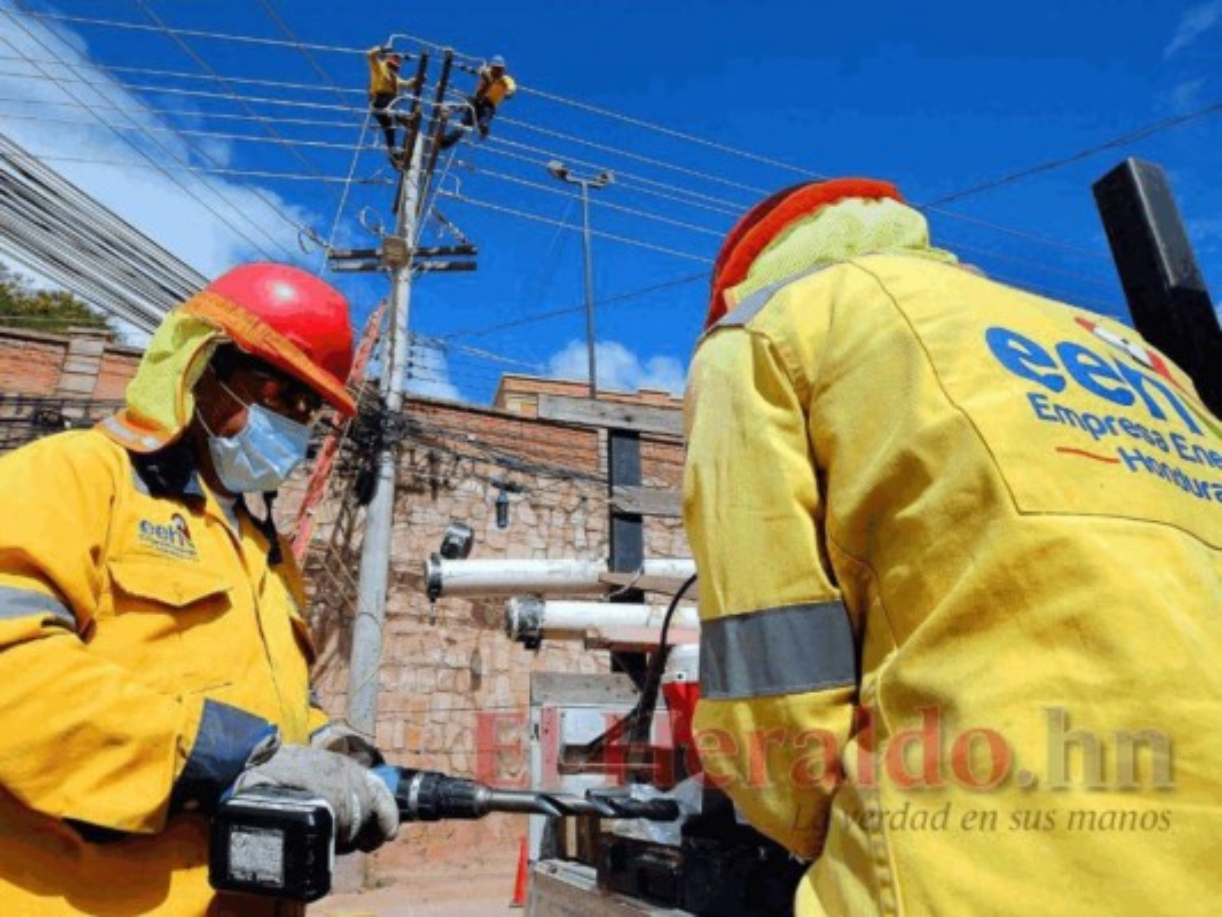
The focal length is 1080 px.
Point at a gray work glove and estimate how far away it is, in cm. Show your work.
Position in the image: (335, 789)
Edges: (269, 759), (397, 828)
Span in pixels = sqrt((397 - 269)**2 + (828 - 759)**2) = 145 px
Real span ~ 14.4 cm
Depth = focal length * real span / span in pixels = 1080 * 14.4 / 145 = 107.3 cm
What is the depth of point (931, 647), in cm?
67.9
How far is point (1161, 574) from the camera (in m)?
0.66
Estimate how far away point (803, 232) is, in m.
0.92
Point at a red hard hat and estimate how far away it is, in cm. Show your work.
Position in the image: (776, 225)
Edges: (705, 319), (888, 182)
Span in pixels = sqrt((888 - 705)**2 + (319 - 182)**2) = 229 px
Real span ~ 20.1 cm
Depth = focal length * real span / span in pixels = 1080 * 20.1 / 229 = 94.8 cm
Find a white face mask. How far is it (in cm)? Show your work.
Position in the image: (257, 450)
Edges: (216, 468), (308, 427)
Span in pixels = sqrt((308 - 216)**2 + (468 - 427)**2) = 101 px
Real span ~ 12.4 cm
Depth = focal length * real span / span in pixels = 1080 * 12.4 / 101 = 132.6 cm
